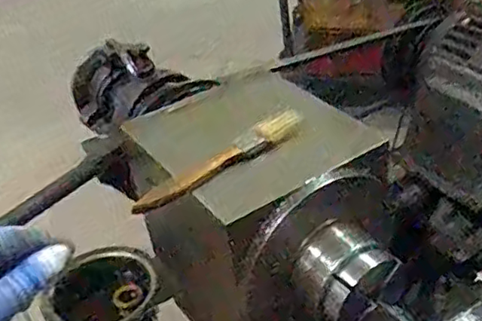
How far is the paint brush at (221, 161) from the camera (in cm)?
44.8
